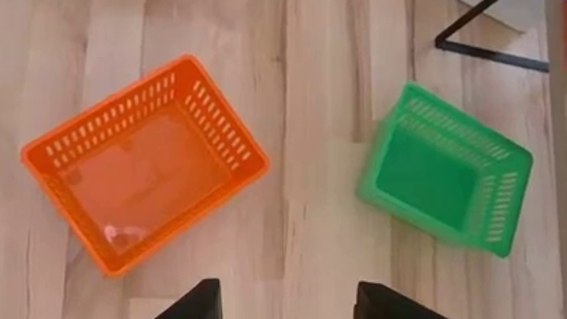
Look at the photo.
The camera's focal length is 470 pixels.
Query: A hand reaching in from which edge of the photo is less likely to knock the green basket @ (445, 177), left or right?
Result: left
Query: To put the orange basket @ (150, 158) dead centre, is aiming the camera a bit more to the right the correct fix?
Result: no
